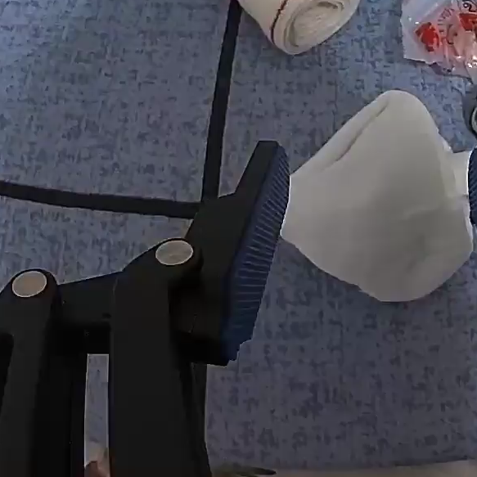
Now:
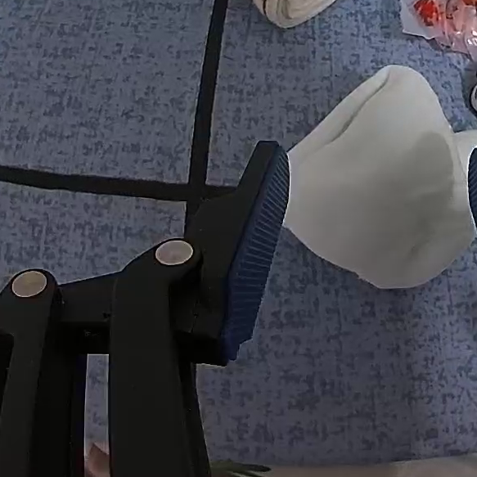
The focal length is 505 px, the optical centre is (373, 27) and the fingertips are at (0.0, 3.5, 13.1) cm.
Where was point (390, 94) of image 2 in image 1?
[390, 118]
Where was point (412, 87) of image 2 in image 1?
[411, 111]
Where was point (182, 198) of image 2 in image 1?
[194, 215]
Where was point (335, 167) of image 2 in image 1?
[337, 187]
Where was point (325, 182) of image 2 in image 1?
[328, 201]
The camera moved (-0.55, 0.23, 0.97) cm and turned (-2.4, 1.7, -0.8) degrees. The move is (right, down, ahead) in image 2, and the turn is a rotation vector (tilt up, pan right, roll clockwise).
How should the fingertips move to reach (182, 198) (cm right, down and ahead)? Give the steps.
In image 1: (194, 215)
Lens distortion: too large to triangulate
Depth by eye ≈ 16.9 cm
Right of the camera ≈ -7.1 cm
Down from the camera ≈ 6.3 cm
Offset = (right, down, depth) - fingertips = (-7.1, 6.3, 16.9) - (0.0, 3.5, 13.1) = (-7.1, 2.8, 3.8) cm
Is that point where the fingertips would close? no
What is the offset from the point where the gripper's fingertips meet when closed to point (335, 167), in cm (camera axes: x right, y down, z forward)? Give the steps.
In image 1: (337, 187)
Lens distortion: small
With the camera's turn undone = (337, 187) rotated by (2.4, -1.7, 0.8) degrees = (320, 164)
Shift in x = 320 - 335 = -15 px
Pixels from centre = 320 - 373 = -53 px
Depth = (focal length · move right - pixels from centre · move ahead) / shift = (505 · (-0.55) - (-53) · 0.97) / (-15) = (-277.75 - (-51.41)) / (-15) = -226.34 / (-15) = 15.1 cm
Right of the camera = (x - centre x) · depth / focal length = (335 - 373) · 15.1 / 505 = -1.1 cm
Down from the camera = (y - centre y) · depth / focal length = (167 - 27) · 15.1 / 505 = 4.2 cm
Offset = (right, down, depth) - fingertips = (-1.1, 4.2, 15.1) - (0.0, 3.5, 13.1) = (-1.1, 0.7, 2.0) cm
Is that point where the fingertips would close? no
